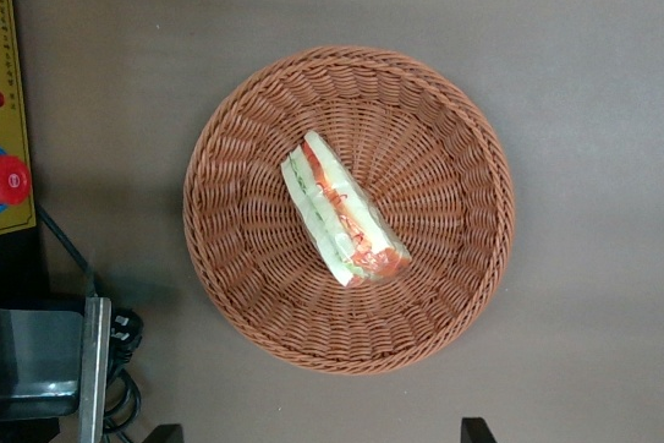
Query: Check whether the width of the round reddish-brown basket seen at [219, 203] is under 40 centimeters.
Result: Yes
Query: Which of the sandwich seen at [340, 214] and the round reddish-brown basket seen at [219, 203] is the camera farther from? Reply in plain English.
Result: Seen from the camera, of the sandwich seen at [340, 214] and the round reddish-brown basket seen at [219, 203] the further one is the round reddish-brown basket.
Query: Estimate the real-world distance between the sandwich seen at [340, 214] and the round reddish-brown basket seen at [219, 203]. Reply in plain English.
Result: In the real scene, the sandwich seen at [340, 214] and the round reddish-brown basket seen at [219, 203] are separated by 139 millimeters, point to point.
